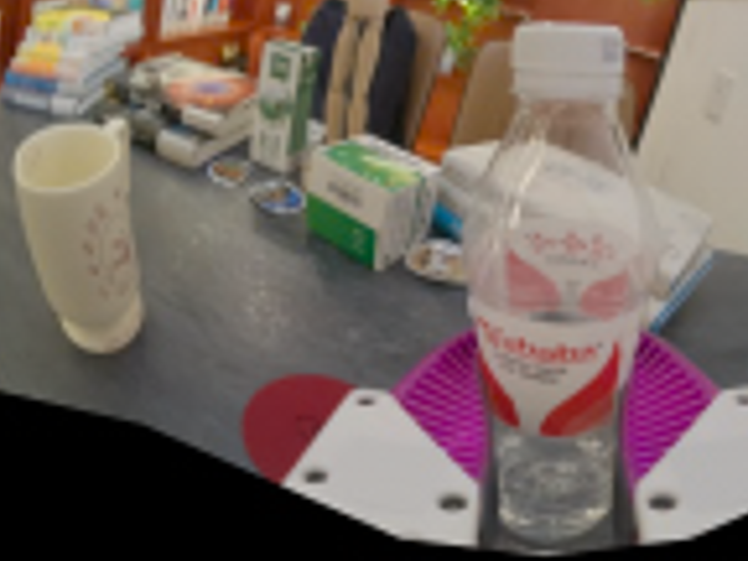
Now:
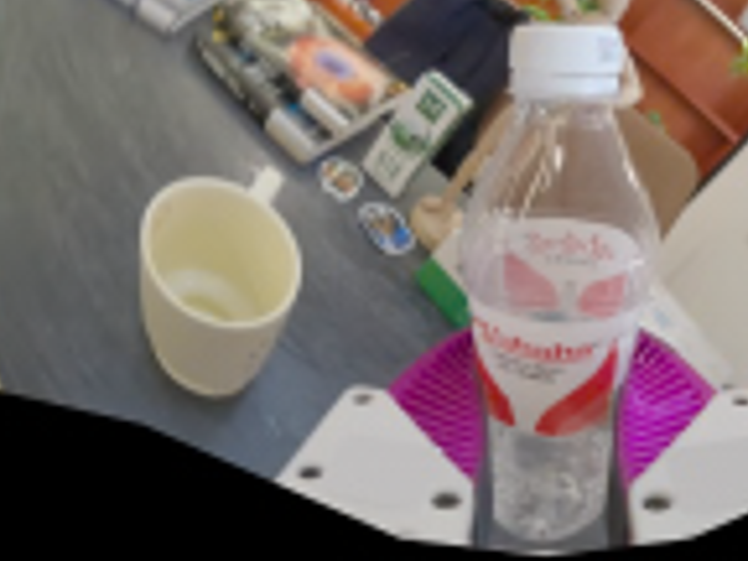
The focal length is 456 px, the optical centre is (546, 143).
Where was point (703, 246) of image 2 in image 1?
[671, 150]
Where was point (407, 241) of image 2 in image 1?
[299, 201]
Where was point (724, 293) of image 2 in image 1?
[704, 177]
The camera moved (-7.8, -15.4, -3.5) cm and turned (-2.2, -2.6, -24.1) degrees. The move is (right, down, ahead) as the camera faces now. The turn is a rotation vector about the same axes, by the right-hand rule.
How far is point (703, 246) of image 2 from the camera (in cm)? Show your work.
Same point in image 1: (671, 150)
Lens distortion: too large to triangulate
Depth by eye ≈ 108.1 cm
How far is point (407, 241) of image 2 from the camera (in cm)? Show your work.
Same point in image 1: (299, 201)
Lens distortion: too large to triangulate
Depth by eye ≈ 43.3 cm
